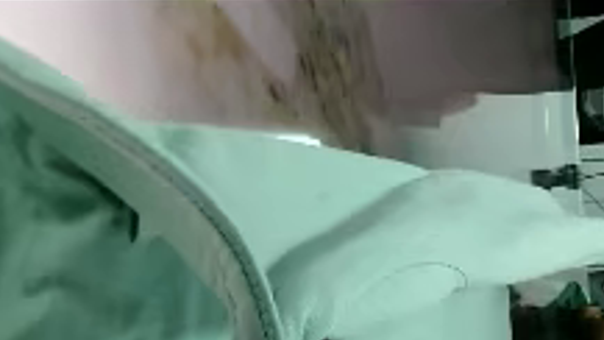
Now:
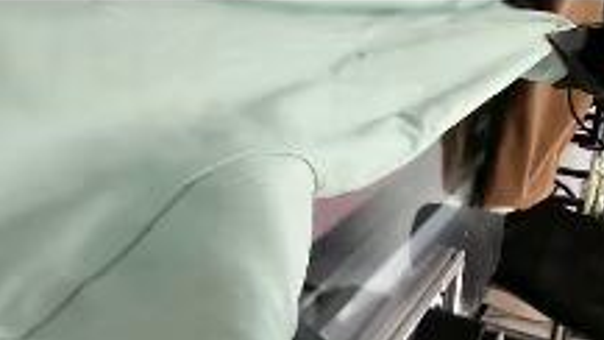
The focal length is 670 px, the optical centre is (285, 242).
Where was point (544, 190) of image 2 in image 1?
out of view
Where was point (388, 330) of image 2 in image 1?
out of view
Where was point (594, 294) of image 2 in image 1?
out of view
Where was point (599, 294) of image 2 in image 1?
out of view
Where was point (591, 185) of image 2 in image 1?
out of view
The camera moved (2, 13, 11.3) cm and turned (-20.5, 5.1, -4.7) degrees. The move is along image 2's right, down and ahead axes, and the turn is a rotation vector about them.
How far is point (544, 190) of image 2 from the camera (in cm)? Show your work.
Match in image 1: out of view, so can't triangulate
Depth by eye ~ 99.6 cm
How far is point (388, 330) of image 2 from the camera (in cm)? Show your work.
Match in image 1: out of view, so can't triangulate
Depth by eye ~ 73.5 cm
